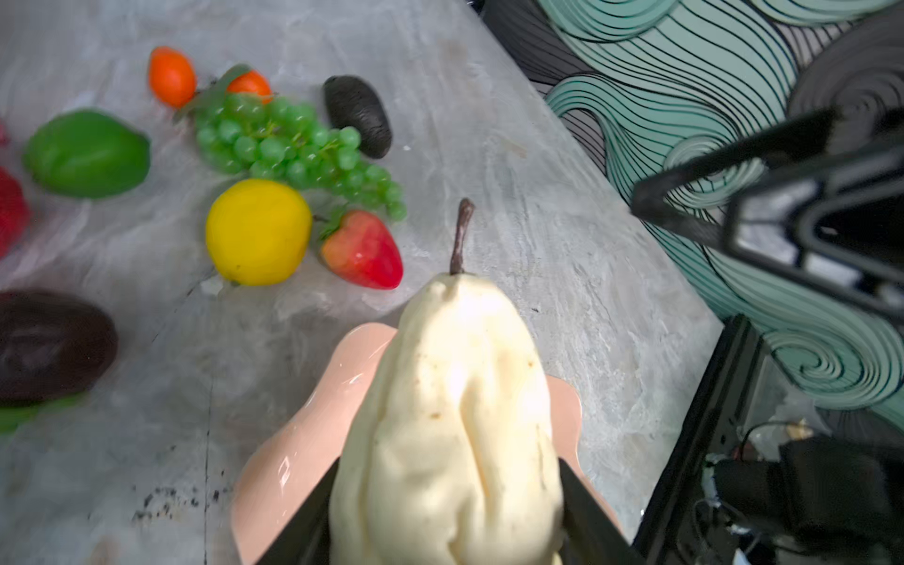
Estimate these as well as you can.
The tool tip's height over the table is 178 millimetres.
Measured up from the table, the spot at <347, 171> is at 36 millimetres.
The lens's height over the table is 277 millimetres.
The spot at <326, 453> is 28 millimetres above the table.
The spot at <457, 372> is 211 millimetres above the table.
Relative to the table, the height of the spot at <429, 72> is 0 millimetres.
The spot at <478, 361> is 211 millimetres above the table.
